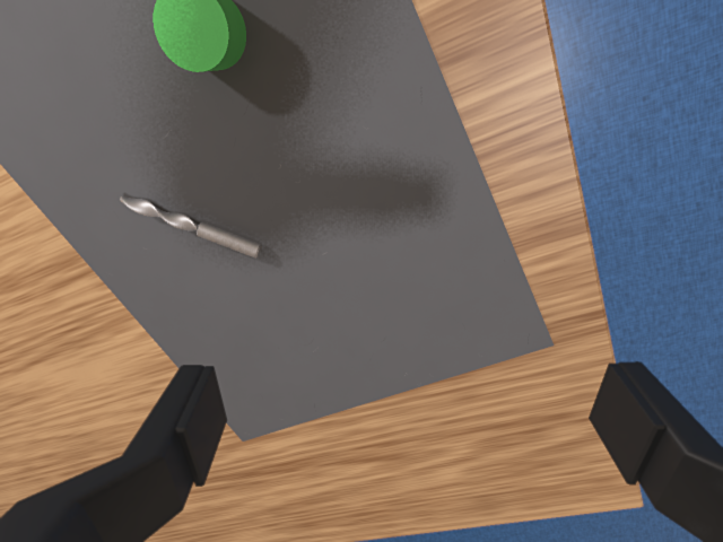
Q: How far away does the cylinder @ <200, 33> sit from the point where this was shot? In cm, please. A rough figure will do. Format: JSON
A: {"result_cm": 19}
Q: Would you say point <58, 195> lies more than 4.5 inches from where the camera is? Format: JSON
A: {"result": true}
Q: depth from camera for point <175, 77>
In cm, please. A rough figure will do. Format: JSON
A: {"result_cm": 22}
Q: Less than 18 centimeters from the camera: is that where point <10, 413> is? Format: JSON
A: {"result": false}
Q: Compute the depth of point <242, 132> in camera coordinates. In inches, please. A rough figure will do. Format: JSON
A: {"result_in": 9}
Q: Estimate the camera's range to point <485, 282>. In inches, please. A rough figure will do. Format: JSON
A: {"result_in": 10}
